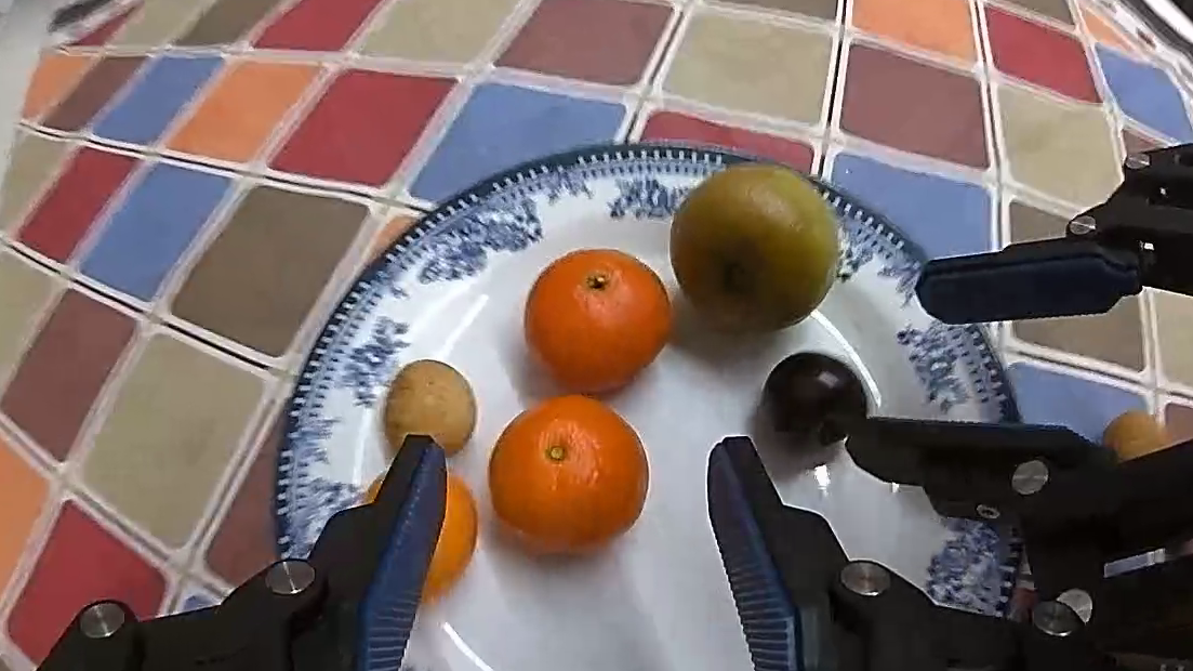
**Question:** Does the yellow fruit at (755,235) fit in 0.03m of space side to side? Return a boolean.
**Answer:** false

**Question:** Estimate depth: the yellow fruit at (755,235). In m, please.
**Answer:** 0.169m

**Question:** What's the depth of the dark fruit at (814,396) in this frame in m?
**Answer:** 0.164m

